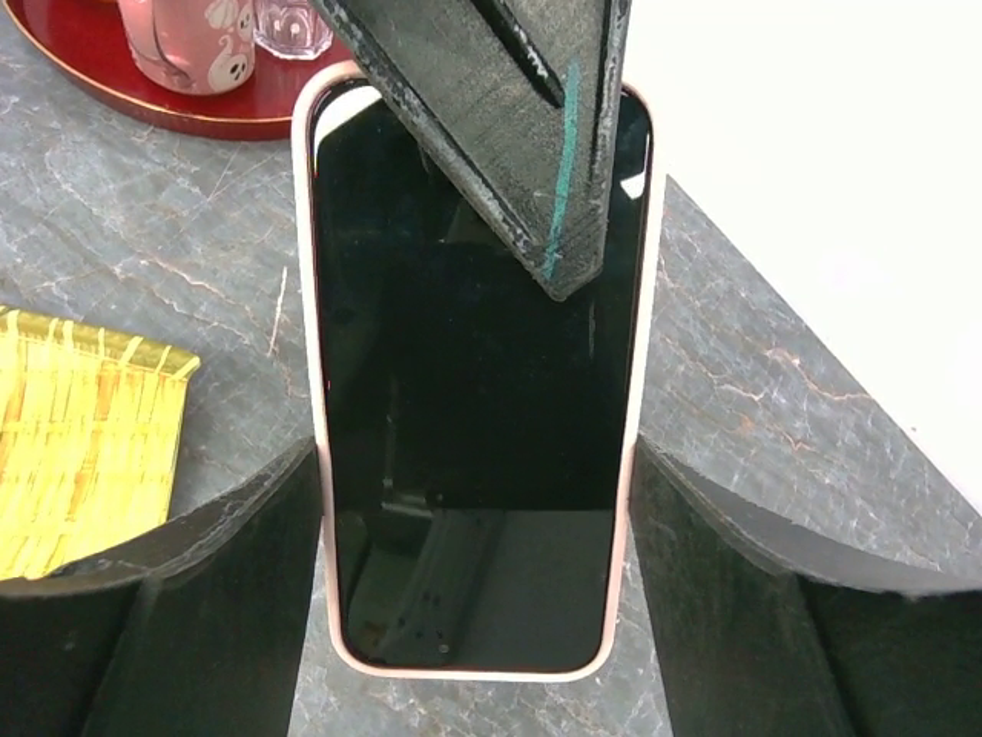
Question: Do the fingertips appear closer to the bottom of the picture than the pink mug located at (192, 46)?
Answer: yes

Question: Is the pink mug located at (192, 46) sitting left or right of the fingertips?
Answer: left

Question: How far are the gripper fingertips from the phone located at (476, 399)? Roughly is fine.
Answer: 22 millimetres

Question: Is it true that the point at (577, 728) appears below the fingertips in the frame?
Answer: yes

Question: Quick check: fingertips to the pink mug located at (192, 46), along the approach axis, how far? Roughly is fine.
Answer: 349 millimetres

